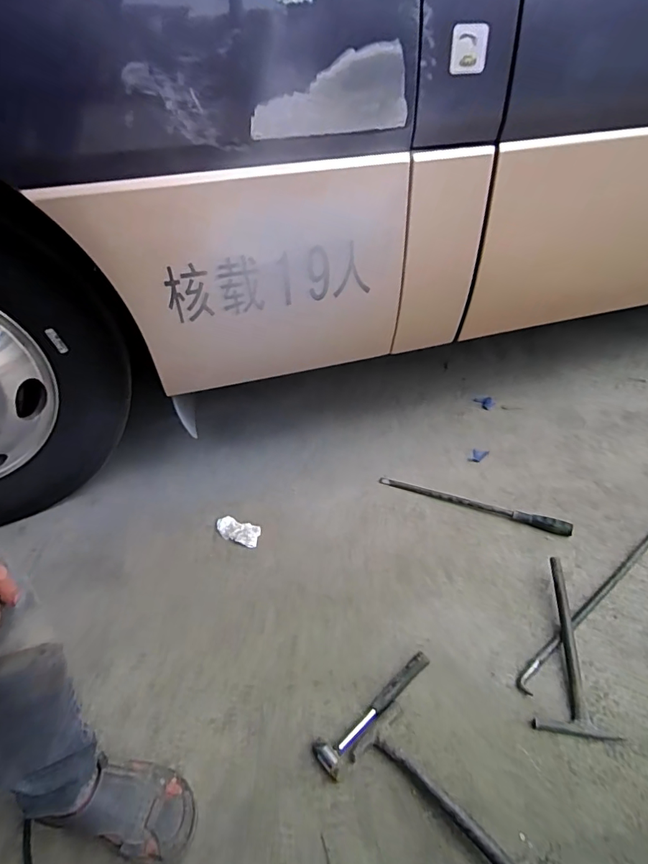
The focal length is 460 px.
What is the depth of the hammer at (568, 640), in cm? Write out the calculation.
Edges: (550, 557), (615, 742)
Physical span parallel to the image plane ≈ 34.2 cm
Span in pixels = √((615 − 550)² + (742 − 557)²) = 196 px
Distance from the camera = focal length × physical span ÷ span in pixels = 460 × 34.2 ÷ 196 = 80.3 cm
